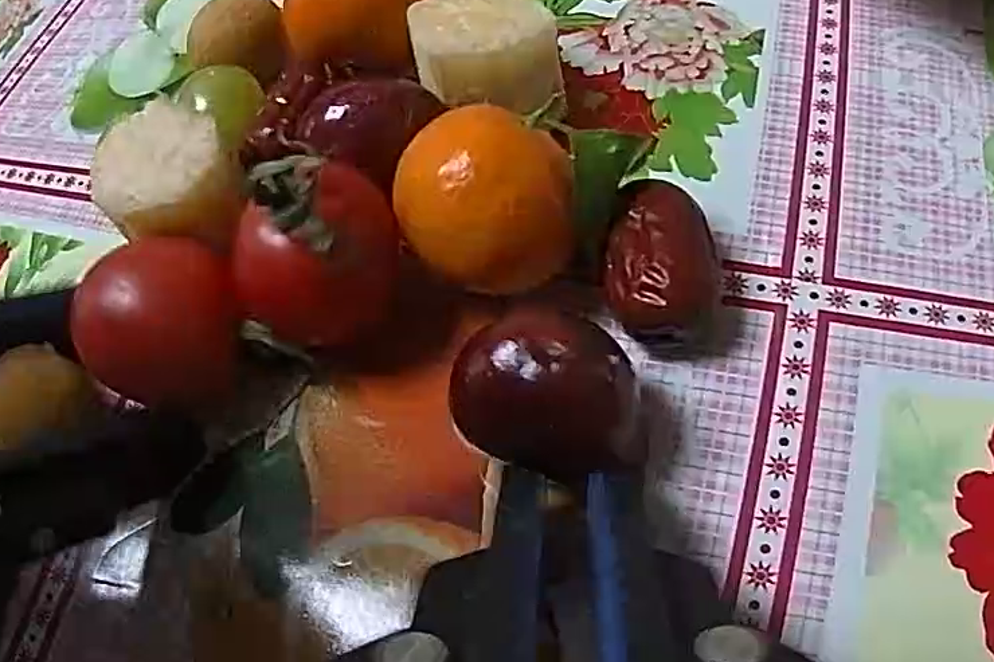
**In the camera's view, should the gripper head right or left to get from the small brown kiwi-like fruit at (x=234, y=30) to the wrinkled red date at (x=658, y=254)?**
right

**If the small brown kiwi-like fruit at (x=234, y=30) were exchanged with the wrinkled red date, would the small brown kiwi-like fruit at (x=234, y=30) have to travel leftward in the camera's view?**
no

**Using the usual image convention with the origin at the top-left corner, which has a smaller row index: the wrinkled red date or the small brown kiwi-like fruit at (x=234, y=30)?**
the small brown kiwi-like fruit

